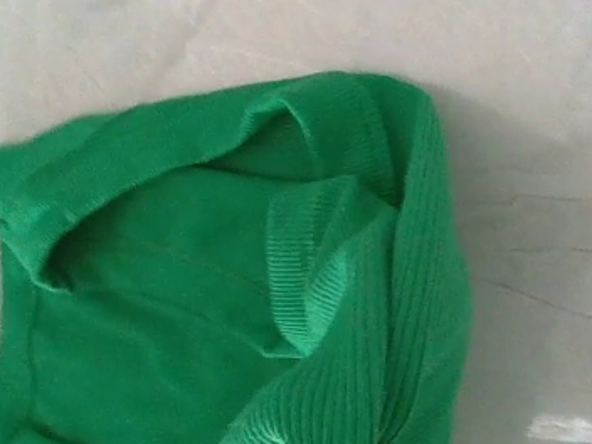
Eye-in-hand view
[request] What depth would a depth sensor at the camera report for the ribbed green cloth at column 197, row 303? Roughly is fine. Tell me briefly.
[reply] 10 inches.
[request] Straight-line distance, the ribbed green cloth at column 197, row 303 to the spot at pixel column 564, row 106? Roughly is fine. Answer in a sentence.
[reply] That's roughly 6 inches.
[request] Out of the spot at pixel column 564, row 106 and the spot at pixel column 79, row 130, which is closer in? Tell me briefly.
[reply] Going with the spot at pixel column 564, row 106.
[request] Length of the straight line joining the spot at pixel column 451, row 76 and the spot at pixel column 79, row 130? Roughly is fine. Answer in a sentence.
[reply] The distance is about 6 inches.
[request] What distance separates the spot at pixel column 128, row 221 from the camera? Roughly is fine. Answer in a sentence.
[reply] Its depth is about 11 inches.
[request] Checking: how far is the spot at pixel column 451, row 76 from my camera right now? Roughly is fine. Tell me briefly.
[reply] 8 inches.
[request] Say the depth of the spot at pixel column 200, row 286. Roughly is fine. Tell me briefly.
[reply] 10 inches, roughly.
